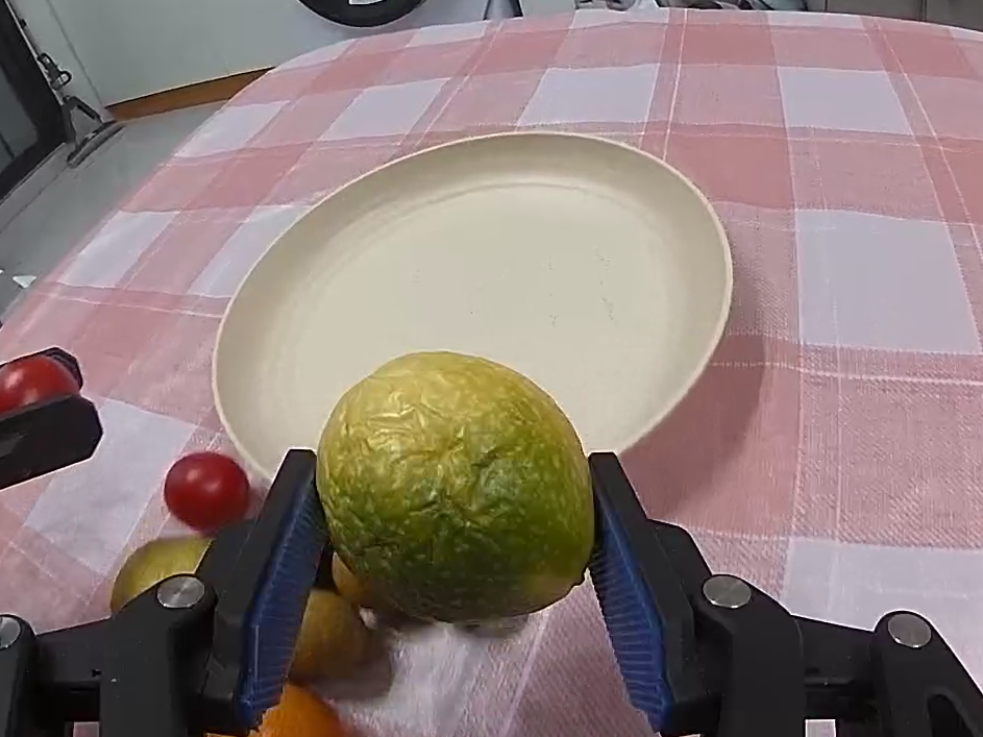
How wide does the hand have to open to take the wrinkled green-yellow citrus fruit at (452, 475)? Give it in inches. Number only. 1.7
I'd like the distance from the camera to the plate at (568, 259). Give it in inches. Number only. 10.1
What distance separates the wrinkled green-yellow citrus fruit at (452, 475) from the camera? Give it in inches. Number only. 3.6
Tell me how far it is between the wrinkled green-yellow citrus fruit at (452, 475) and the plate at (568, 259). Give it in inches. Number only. 7.0
